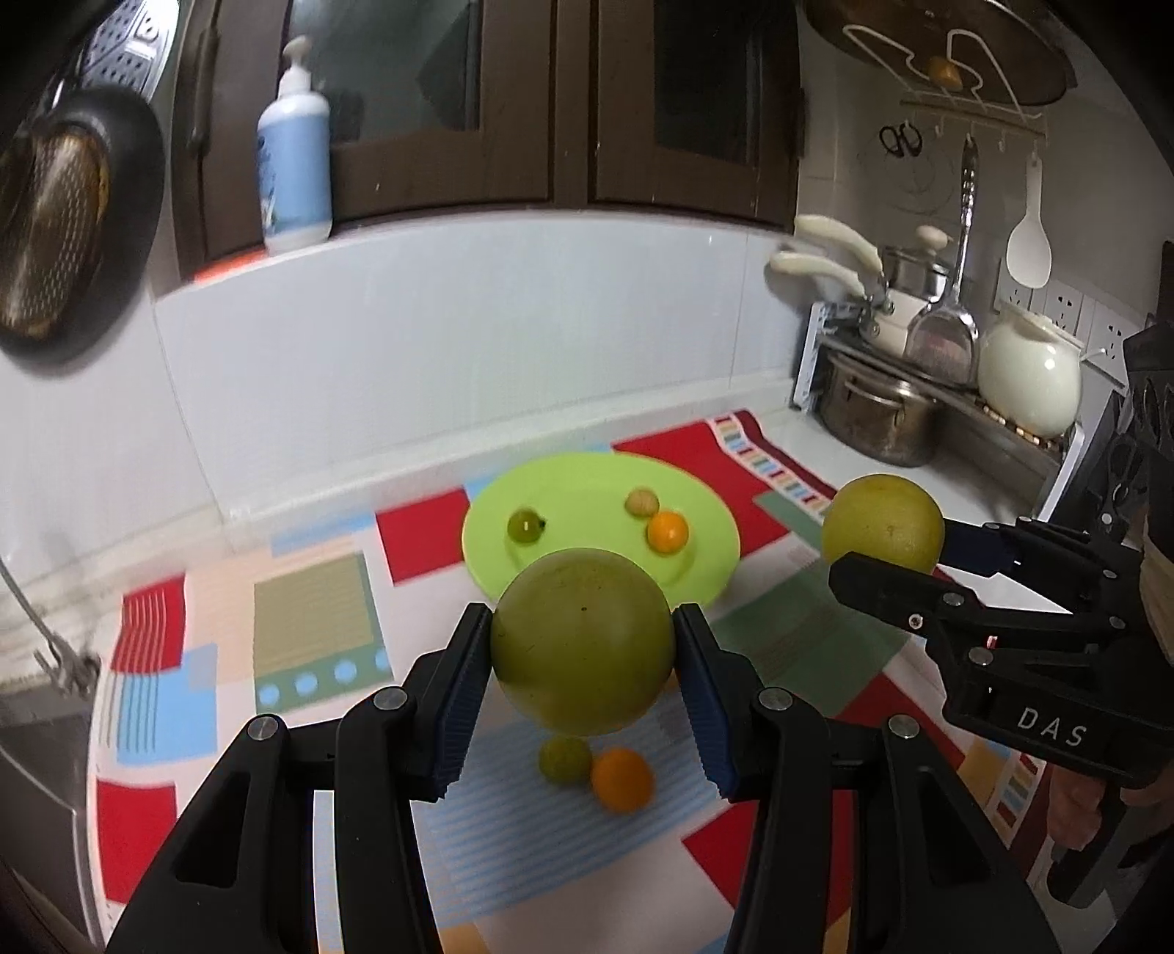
<question>Does the plate at (577, 492) need to move down or up in the image so that it reaches the orange at (621, 776)?</question>
<answer>down</answer>
<question>in the photo, does the plate at (577, 492) have to go down or up to get to the dark green round fruit at (580, 637)?</question>
<answer>down</answer>
<question>Is the dark green round fruit at (580, 637) slimmer than 8 cm?</question>
<answer>yes</answer>
<question>Relative to the camera, is the dark green round fruit at (580, 637) closer or farther than the plate at (577, 492)?</question>
<answer>closer</answer>
<question>Taking the dark green round fruit at (580, 637) as the reference, is the orange at (621, 776) farther or closer from the camera's point of view?</question>
<answer>farther</answer>
